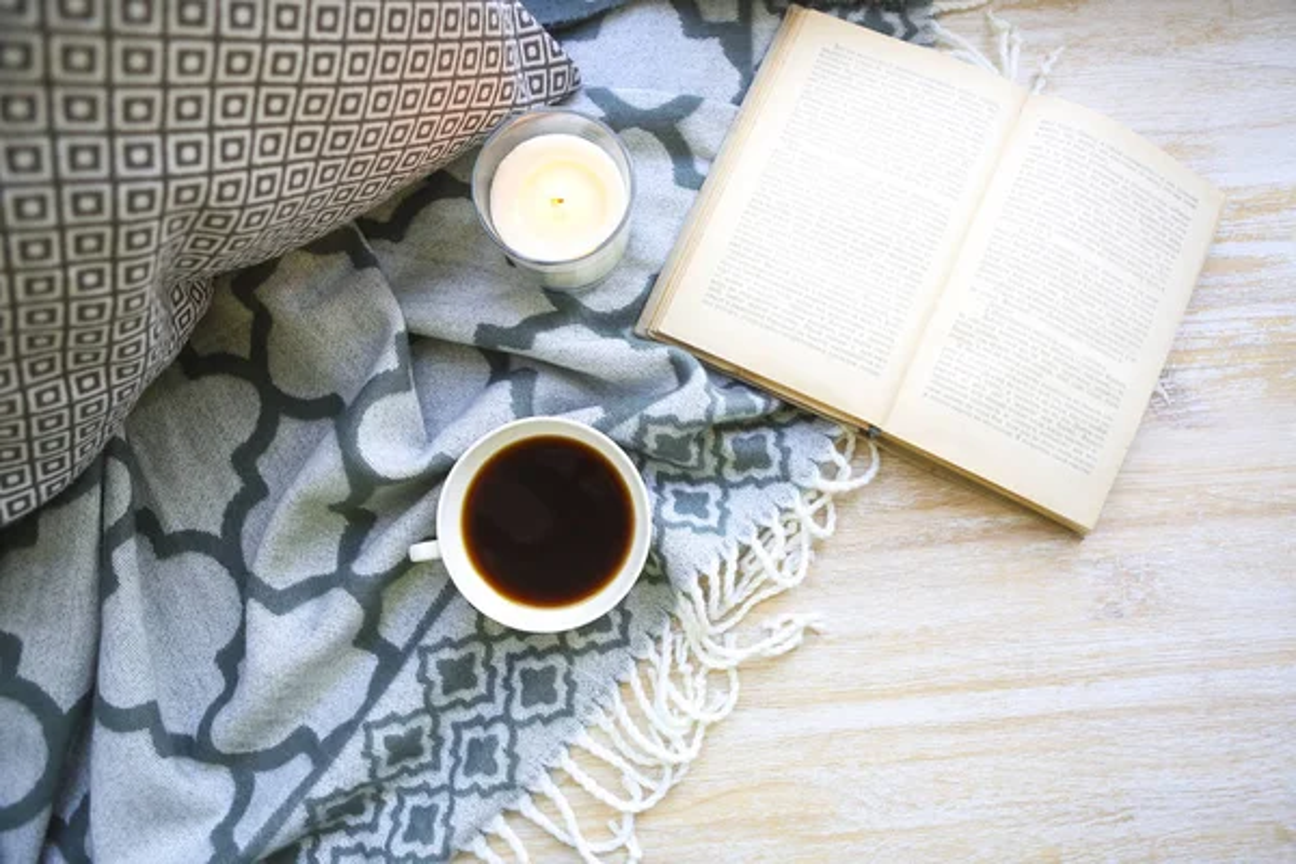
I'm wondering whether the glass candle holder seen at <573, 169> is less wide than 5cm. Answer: no
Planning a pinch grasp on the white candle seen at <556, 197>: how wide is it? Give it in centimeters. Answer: 6.0
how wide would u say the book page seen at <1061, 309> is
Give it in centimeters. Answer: 9.8
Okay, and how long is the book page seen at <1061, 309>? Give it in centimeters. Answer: 16.5
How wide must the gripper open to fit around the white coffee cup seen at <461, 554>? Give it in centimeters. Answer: 8.9
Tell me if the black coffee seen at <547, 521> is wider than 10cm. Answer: no
